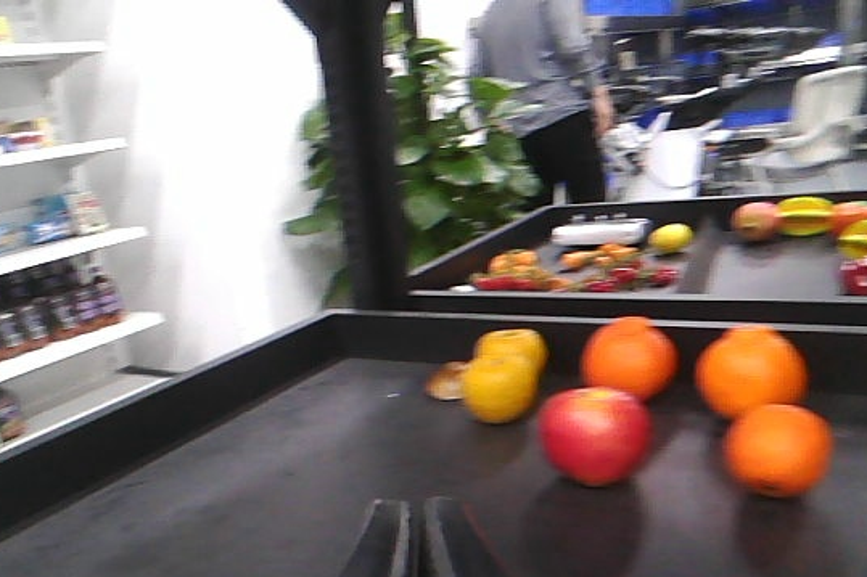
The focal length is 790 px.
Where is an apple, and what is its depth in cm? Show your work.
Position in the image: (594, 429)
Edges: (541, 437), (650, 437)
Size in pixels = 650 - 541 = 109 px
Physical size ~ 9.7 cm
Depth = focal length * physical size / size in pixels = 790 * 9.7 / 109 = 70.3 cm
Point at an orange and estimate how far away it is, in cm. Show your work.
Position in the image: (779, 442)
Edges: (773, 495), (781, 405)
Size in pixels = sqrt((781 - 773)**2 + (495 - 405)**2) = 90 px
Physical size ~ 7.5 cm
Depth = focal length * physical size / size in pixels = 790 * 7.5 / 90 = 65.8 cm
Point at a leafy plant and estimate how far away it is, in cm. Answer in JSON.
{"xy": [468, 180], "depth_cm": 242.2}
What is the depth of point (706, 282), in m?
1.29
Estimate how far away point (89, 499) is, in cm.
83.3
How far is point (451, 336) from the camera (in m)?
1.09
